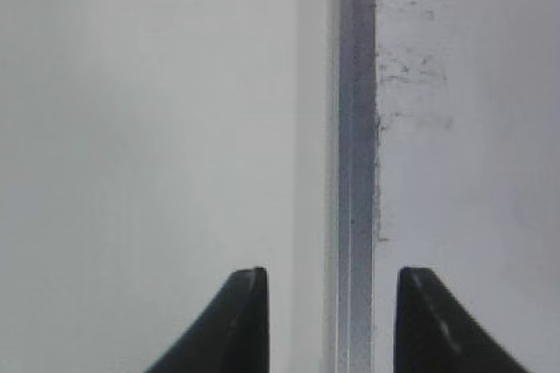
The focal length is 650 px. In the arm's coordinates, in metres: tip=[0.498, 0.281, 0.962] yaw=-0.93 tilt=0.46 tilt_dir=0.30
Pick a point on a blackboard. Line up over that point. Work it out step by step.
Blackboard: at (535, 179)
Going straight down, the gripper lands at: (265, 251)
Error right in the image ≈ 0.119 m
Error up in the image ≈ 0.032 m
Image right, in the arm's axes = (cos(yaw), sin(yaw)) = (cos(-0.93), sin(-0.93)) = (0.598, -0.802)
Image up, in the arm's axes = (-sin(yaw), cos(yaw)) = (0.802, 0.598)
Move = error right × image right + error up × image up = 0.119 × (0.598, -0.802) + 0.032 × (0.802, 0.598) = (0.097, -0.076) m
Target = tip + move = (0.498, 0.281) + (0.097, -0.076) = (0.595, 0.205) m
Length of the move = √(0.097² + (-0.076)²) = 0.123 m
Lined up to begin with (within 0.02 m)? 0.123 ≥ 0.02, so no
